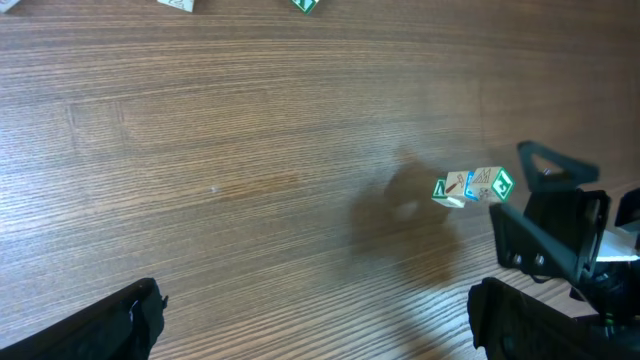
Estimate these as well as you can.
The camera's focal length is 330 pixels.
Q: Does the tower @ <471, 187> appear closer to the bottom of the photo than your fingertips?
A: no
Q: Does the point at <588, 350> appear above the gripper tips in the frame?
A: no
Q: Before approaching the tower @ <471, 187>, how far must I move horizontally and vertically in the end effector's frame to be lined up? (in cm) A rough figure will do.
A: 17 to the right; 9 down
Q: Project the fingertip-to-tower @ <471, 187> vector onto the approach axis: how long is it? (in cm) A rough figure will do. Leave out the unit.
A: 25
